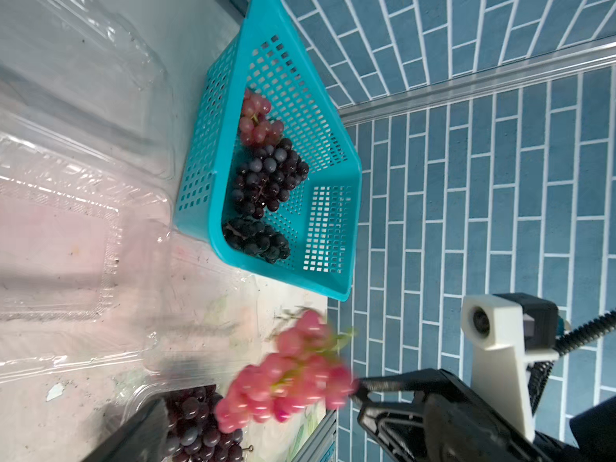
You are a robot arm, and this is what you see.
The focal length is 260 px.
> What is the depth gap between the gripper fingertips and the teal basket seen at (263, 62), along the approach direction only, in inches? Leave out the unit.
13
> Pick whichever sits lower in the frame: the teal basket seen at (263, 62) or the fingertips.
the fingertips
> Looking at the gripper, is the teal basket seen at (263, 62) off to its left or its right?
left
